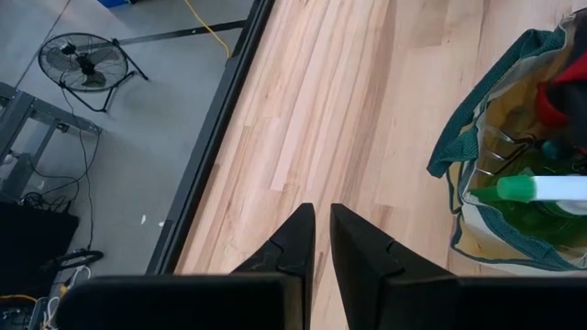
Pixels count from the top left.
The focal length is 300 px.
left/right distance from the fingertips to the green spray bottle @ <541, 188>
Approximately 135 mm to the right.
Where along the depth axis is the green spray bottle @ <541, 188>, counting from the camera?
173 mm.
